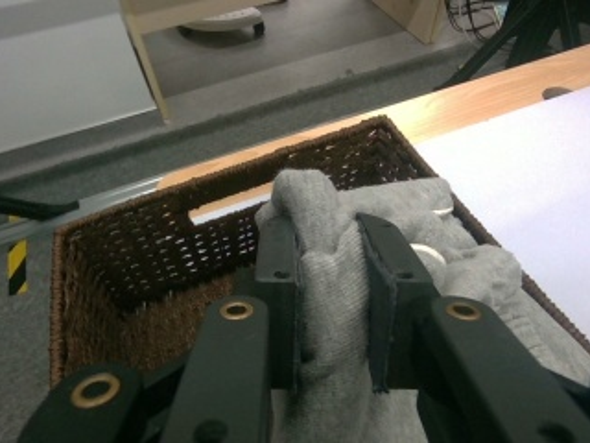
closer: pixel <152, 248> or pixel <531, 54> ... pixel <152, 248>
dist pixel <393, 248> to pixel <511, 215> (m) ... 0.376
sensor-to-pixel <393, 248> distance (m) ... 0.091
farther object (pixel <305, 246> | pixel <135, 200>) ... pixel <135, 200>
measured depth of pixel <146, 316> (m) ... 0.347
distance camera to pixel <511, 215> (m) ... 0.409
